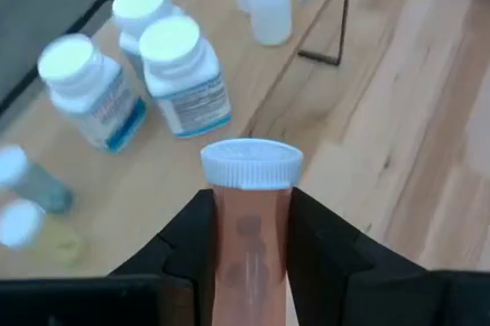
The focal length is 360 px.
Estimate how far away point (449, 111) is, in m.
0.407
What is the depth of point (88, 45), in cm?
23.7
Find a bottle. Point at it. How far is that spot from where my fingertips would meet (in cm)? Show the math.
Where the fingertips would meet: at (244, 207), depth ≈ 11.0 cm
Bottle: at (183, 74), depth ≈ 22.6 cm
Forward = object depth - fingertip depth = 22.6 - 11.0 = 11.6 cm
Right of the fingertips ≈ -2.7 cm
Down from the fingertips ≈ -6.2 cm
Total distance = √(forward² + right² + down²) = √(11.6² + (-2.7)² + (-6.2)²) = 13.4 cm
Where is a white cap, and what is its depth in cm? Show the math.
Pixel: (248, 164)
Edge pixels: (202, 164), (301, 164)
Span in pixels = 301 - 202 = 99 px
Real span ≈ 2.6 cm
Distance from the camera = focal length × real span / span in pixels = 360 × 2.6 / 99 = 9.5 cm
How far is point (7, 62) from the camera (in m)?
2.090
